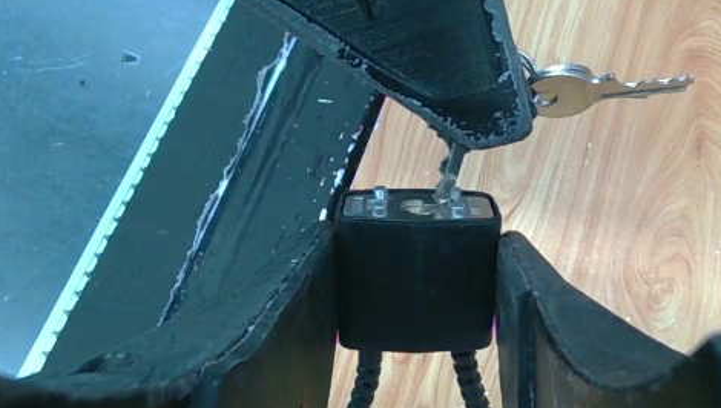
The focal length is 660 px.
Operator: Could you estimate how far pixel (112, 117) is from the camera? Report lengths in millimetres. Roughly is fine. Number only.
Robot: 424
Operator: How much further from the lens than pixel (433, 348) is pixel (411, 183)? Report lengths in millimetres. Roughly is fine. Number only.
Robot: 212
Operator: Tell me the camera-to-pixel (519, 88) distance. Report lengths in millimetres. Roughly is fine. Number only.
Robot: 119
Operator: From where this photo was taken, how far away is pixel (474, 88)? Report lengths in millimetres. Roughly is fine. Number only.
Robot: 119
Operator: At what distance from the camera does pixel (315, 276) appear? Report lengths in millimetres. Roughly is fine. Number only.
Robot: 118
